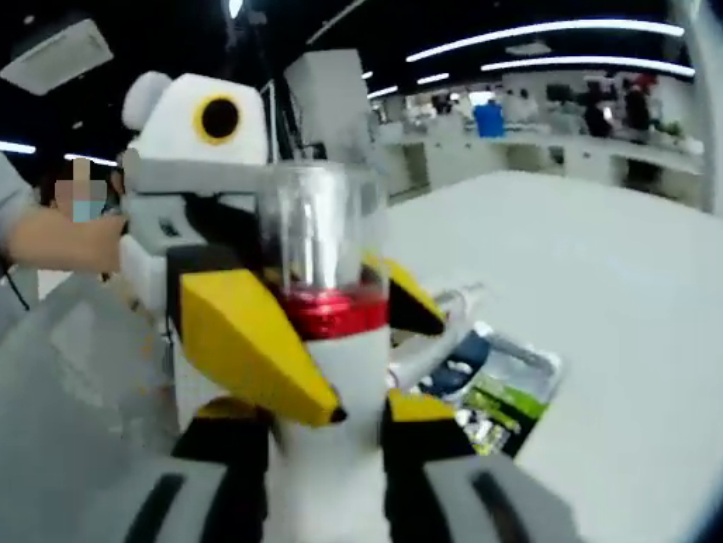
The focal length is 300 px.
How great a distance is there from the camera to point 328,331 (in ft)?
0.26

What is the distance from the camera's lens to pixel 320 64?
12.320ft

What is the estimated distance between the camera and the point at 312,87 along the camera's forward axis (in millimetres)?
3824

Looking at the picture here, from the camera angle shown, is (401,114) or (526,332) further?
(401,114)

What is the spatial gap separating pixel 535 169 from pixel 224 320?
355.4 centimetres

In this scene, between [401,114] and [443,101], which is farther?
[401,114]

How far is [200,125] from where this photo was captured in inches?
4.51

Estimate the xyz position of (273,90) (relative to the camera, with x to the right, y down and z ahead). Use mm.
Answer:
(-185, -403, 545)

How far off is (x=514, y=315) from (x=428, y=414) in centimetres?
26.1

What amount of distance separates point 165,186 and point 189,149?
0.84 inches

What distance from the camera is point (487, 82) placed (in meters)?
4.24

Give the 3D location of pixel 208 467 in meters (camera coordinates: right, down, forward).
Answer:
(-0.036, 0.049, 0.053)

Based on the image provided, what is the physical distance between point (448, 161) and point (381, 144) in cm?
110.4

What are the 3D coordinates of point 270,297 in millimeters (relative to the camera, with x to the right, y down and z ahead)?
(-24, 7, 76)

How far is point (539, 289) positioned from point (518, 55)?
5.60m

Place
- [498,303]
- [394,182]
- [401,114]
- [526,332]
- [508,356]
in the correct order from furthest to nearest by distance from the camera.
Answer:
[401,114] → [394,182] → [498,303] → [526,332] → [508,356]

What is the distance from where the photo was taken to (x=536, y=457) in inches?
6.09

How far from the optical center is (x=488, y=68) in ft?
13.41

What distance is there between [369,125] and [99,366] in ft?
13.08

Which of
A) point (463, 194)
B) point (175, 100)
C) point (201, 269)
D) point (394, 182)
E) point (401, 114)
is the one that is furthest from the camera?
point (401, 114)

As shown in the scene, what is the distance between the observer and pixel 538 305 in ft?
1.01

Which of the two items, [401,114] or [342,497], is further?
[401,114]

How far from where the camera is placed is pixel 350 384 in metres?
0.08
